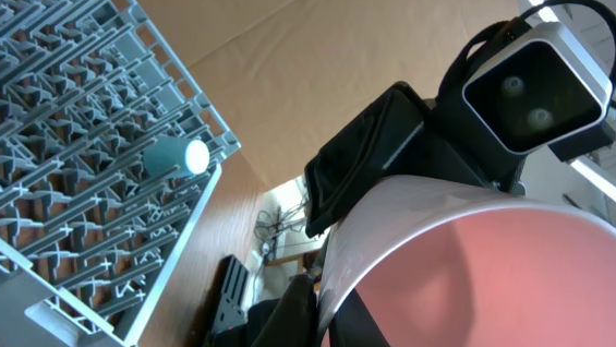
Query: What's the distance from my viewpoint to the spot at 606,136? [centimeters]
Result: 13.6 cm.
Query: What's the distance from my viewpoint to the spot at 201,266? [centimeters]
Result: 65.7 cm.
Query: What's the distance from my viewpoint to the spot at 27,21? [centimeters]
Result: 46.7 cm.
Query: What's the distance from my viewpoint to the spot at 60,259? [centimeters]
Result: 42.4 cm.
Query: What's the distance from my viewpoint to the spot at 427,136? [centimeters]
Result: 18.2 cm.
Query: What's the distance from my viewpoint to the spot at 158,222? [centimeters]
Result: 56.4 cm.
